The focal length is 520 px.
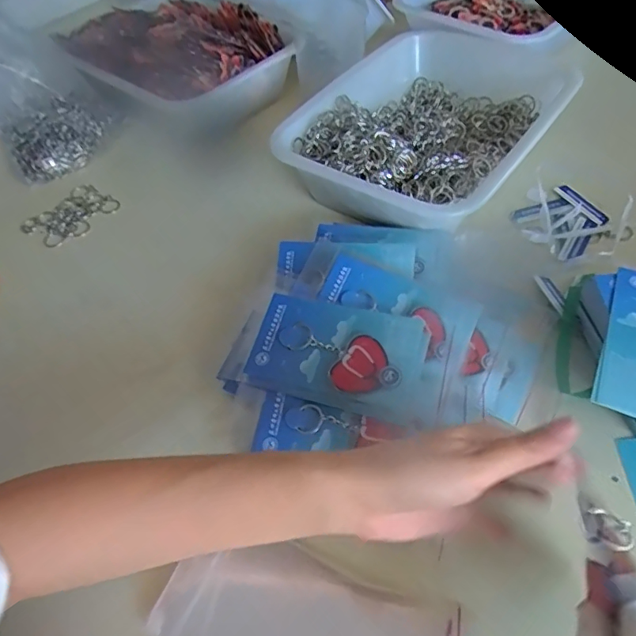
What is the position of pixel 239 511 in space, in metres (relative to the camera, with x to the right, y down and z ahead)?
(-0.042, 0.103, 0.274)

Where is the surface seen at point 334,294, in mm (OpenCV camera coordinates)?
(14, -21, 459)

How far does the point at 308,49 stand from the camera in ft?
2.253

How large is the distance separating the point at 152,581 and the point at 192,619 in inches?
1.51

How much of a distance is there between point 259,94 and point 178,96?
4.19 inches

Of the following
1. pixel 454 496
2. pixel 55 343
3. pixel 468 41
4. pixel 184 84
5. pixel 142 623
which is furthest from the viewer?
pixel 468 41

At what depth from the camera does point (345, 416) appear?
421 millimetres

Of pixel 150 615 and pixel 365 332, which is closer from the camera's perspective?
pixel 150 615

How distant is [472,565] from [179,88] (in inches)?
24.20

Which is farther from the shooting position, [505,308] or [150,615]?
[505,308]

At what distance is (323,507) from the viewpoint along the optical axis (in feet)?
0.874

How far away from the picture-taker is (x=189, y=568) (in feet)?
1.210

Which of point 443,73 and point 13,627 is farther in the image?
point 443,73

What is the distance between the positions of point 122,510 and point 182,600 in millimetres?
122

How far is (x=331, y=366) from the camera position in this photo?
0.418m

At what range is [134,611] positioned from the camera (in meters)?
0.347

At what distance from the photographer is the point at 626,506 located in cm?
37.4

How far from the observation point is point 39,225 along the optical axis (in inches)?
24.25

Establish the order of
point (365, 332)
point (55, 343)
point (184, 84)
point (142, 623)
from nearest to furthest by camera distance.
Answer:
point (142, 623), point (365, 332), point (55, 343), point (184, 84)

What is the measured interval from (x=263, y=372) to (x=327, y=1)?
1.647 ft

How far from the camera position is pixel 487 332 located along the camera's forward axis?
451mm

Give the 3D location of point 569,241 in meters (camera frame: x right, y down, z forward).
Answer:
(0.263, -0.080, 0.538)

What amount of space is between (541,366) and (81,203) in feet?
1.795
